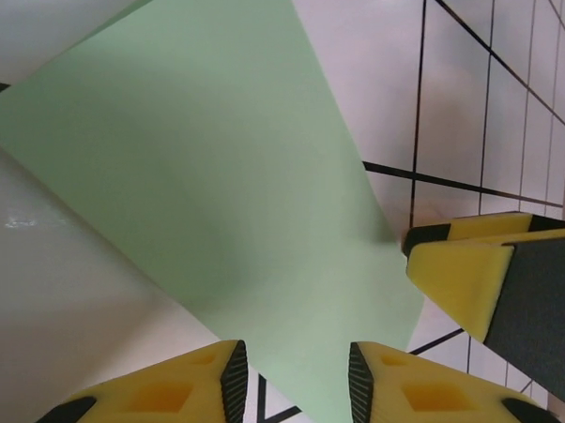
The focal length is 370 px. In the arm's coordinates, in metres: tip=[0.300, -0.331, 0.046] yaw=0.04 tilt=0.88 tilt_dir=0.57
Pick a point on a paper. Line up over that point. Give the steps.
Paper: pixel (228, 164)
Going straight down, the gripper lands at: (217, 325)
Offset right in the image ≈ 0.004 m
Offset up in the image ≈ 0.051 m
Image right, in the arm's axes = (cos(yaw), sin(yaw)) = (cos(0.04), sin(0.04)) = (0.999, 0.040)
Image up, in the arm's axes = (-sin(yaw), cos(yaw)) = (-0.040, 0.999)
Move = offset right × image right + offset up × image up = 0.004 × (0.999, 0.040) + 0.051 × (-0.040, 0.999) = (0.002, 0.051) m
Goal = tip + move = (0.300, -0.331) + (0.002, 0.051) = (0.302, -0.280) m
Distance to move = √(0.002² + 0.051²) = 0.051 m
Lined up already (within 0.02 m)? 0.051 ≥ 0.02, so no
